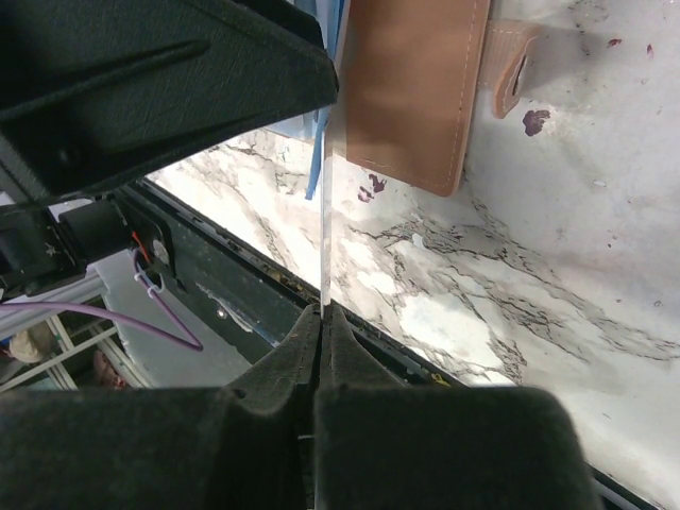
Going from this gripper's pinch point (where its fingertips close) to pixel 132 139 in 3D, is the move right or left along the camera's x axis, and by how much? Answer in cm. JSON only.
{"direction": "left", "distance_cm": 5.0}

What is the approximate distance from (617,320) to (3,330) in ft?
2.540

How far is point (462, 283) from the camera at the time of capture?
0.193 metres

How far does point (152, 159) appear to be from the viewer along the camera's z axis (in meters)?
0.109

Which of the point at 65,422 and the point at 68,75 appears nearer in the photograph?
the point at 65,422

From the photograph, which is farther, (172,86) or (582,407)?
(582,407)

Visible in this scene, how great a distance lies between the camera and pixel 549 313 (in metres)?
0.169

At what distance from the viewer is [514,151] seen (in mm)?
149

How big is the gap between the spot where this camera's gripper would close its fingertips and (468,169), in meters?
0.080

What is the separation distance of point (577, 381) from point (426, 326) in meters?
0.075

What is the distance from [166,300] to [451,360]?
0.425m

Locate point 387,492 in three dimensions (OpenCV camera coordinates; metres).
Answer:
(0.003, 0.016, 0.029)

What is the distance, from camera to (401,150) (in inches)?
7.09

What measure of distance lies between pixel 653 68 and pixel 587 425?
0.144m

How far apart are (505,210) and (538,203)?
1.3cm

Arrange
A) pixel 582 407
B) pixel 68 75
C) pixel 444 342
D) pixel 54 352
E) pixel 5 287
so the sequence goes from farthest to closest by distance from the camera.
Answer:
pixel 54 352 → pixel 5 287 → pixel 444 342 → pixel 582 407 → pixel 68 75

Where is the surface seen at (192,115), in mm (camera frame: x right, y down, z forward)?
(-40, -38, 110)

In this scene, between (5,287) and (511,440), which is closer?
(511,440)

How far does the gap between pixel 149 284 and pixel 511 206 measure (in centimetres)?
51.4

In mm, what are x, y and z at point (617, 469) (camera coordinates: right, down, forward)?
(119, 92, 179)

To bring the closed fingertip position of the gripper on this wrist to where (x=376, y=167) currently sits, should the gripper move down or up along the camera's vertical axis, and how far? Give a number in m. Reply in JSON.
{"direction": "up", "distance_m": 0.062}

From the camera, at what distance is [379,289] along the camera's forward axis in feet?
0.775

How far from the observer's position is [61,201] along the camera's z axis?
0.106 meters

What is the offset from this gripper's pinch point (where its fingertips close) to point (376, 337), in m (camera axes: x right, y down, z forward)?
(0.027, 0.030, 0.111)

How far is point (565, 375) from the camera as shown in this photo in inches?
6.94

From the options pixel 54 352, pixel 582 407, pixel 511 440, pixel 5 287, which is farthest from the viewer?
pixel 54 352

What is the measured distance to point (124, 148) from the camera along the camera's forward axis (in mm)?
110
